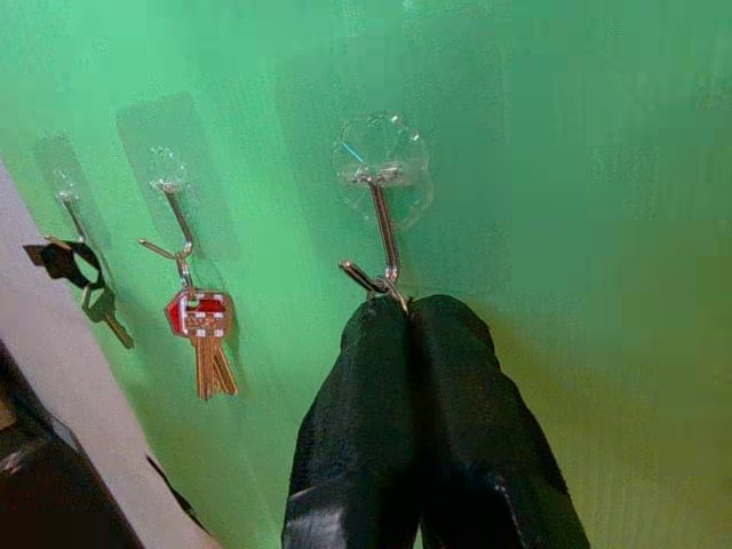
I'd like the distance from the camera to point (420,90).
About 3.4 inches.
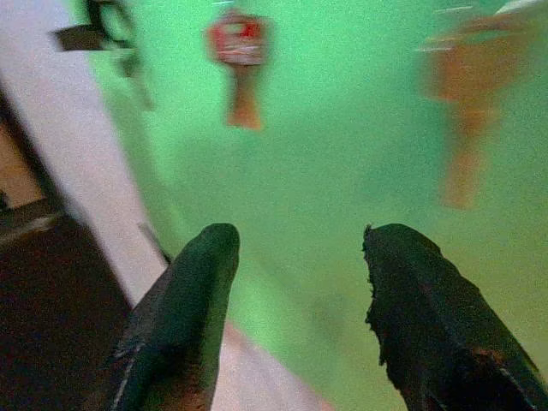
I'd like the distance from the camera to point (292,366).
About 10.3 inches.
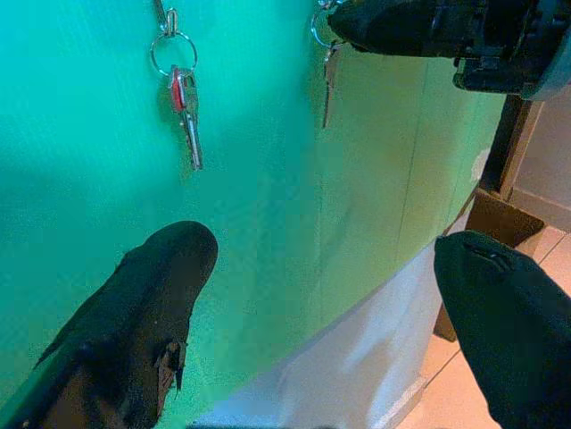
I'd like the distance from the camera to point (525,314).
About 2.6 inches.
